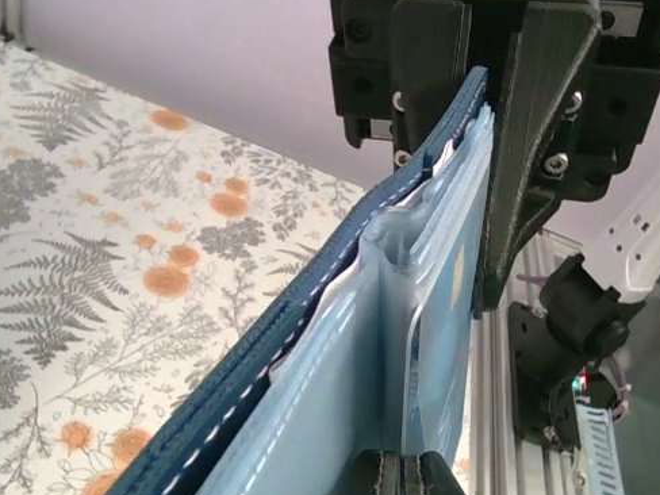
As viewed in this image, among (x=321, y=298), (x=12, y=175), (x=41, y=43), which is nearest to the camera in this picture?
(x=321, y=298)

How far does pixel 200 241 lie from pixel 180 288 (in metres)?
0.07

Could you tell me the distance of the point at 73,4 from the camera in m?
0.82

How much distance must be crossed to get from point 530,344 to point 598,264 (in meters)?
0.13

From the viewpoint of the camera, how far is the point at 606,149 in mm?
180

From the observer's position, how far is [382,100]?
0.623 ft

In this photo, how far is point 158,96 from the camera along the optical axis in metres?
0.87

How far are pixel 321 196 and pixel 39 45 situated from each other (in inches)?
18.09

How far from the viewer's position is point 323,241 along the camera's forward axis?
0.69m

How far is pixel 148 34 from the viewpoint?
32.45 inches

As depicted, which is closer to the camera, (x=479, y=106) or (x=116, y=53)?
(x=479, y=106)

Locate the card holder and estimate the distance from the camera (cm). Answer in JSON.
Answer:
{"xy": [222, 423], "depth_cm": 6.5}

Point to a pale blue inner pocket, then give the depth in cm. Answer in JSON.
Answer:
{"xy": [336, 417], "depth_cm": 8.1}

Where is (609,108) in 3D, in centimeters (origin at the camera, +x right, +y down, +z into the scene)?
(8.6, -4.3, 17.3)

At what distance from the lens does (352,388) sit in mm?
85

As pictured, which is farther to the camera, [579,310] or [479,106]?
[579,310]

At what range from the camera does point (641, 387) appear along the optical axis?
65.6 cm

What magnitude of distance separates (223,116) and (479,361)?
0.51m

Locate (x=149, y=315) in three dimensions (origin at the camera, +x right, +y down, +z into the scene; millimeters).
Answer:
(-157, 61, 531)
